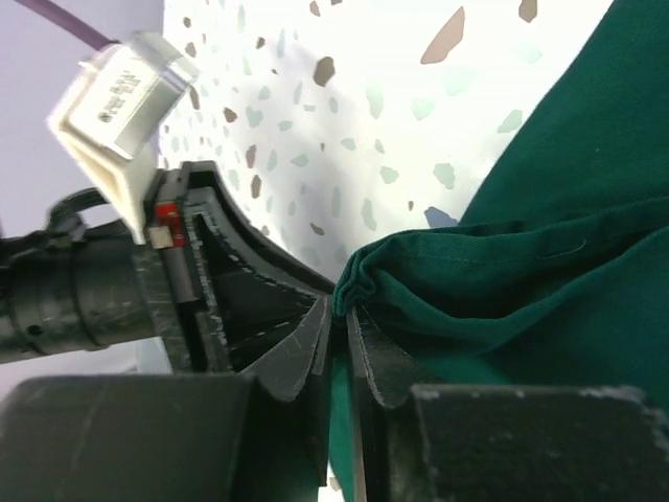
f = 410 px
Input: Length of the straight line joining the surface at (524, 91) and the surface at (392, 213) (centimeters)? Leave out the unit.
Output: 8.7
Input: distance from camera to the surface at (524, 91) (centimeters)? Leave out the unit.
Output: 15.6
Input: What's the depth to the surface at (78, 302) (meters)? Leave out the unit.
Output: 0.177
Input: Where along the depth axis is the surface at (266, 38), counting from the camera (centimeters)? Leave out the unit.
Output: 26.3
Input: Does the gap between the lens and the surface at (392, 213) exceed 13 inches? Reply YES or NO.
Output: NO
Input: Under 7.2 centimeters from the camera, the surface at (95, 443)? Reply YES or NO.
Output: YES
